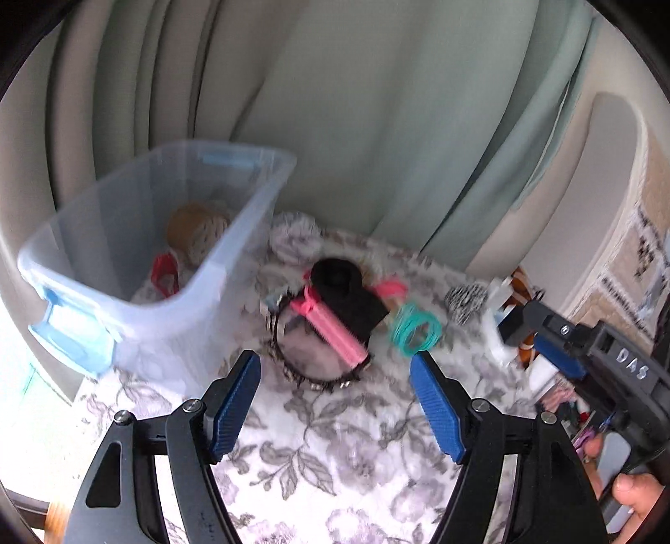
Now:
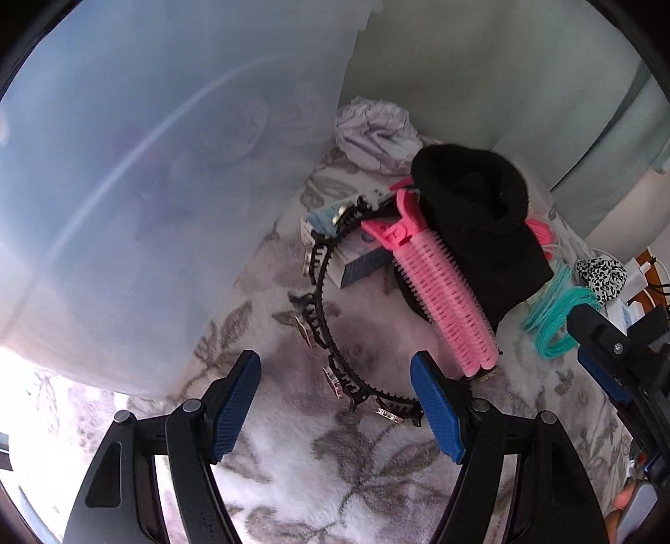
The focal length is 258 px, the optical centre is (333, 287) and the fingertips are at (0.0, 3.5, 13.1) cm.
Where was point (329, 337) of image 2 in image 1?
[282, 356]
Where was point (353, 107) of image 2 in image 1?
[280, 225]
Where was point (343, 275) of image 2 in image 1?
[284, 328]
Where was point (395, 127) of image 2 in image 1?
[305, 235]
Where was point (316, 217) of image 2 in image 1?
[267, 301]
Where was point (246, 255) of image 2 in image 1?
[234, 323]
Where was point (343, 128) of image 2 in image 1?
[275, 239]
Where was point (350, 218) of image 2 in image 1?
[284, 300]
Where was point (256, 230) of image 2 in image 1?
[235, 309]
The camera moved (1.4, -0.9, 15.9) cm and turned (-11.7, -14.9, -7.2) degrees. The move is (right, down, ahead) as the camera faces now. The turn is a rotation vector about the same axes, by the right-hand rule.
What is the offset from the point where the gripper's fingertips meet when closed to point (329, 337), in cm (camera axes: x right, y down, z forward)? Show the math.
Match in image 1: (282, 356)
Lens distortion: too large to triangulate
Estimated depth ≈ 11.9 cm
Right of the camera = (x − centre x) × depth / focal length = (329 − 333) × 11.9 / 258 = -0.2 cm
Down from the camera = (y − centre y) × depth / focal length = (337 − 287) × 11.9 / 258 = 2.3 cm
From the fingertips = (right, down, depth) − fingertips = (-0.2, 2.3, 11.9) − (0.0, 3.5, 13.1) = (-0.2, -1.2, -1.2) cm
Between the fingers? maybe
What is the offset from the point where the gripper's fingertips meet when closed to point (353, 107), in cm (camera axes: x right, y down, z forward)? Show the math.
Match in image 1: (280, 225)
Lens distortion: too large to triangulate
Estimated depth ≈ 18.4 cm
Right of the camera ≈ 1.7 cm
Down from the camera ≈ -15.7 cm
From the fingertips = (right, down, depth) − fingertips = (1.7, -15.7, 18.4) − (0.0, 3.5, 13.1) = (1.7, -19.2, 5.3) cm
Between the fingers? no
